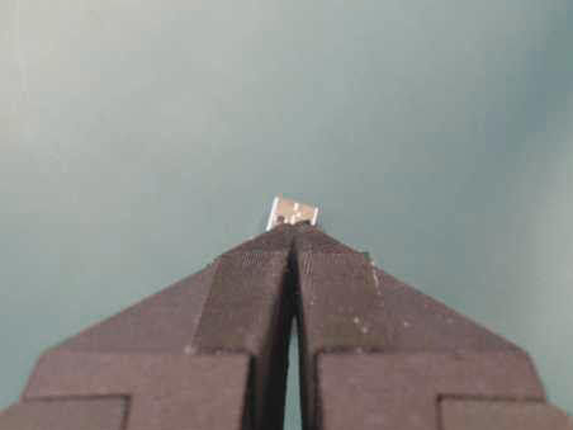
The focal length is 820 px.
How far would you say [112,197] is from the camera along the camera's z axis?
193mm

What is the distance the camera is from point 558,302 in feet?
0.657

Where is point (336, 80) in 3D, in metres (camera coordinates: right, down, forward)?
(0.012, -0.033, 0.202)

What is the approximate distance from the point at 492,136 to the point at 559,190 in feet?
0.070

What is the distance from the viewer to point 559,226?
7.96 inches

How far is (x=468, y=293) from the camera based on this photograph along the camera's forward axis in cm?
19.8

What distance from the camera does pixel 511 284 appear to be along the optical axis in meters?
0.199

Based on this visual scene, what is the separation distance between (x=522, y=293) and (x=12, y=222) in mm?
122

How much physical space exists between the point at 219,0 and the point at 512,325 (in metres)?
0.106

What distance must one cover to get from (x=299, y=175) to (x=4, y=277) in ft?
0.237

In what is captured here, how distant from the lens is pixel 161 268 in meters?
0.191

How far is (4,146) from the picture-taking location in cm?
19.4

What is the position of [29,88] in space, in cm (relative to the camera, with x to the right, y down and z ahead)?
(-6.1, -3.0, 19.7)

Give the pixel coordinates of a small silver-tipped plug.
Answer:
[292, 212]

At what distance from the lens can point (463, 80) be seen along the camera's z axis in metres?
0.204
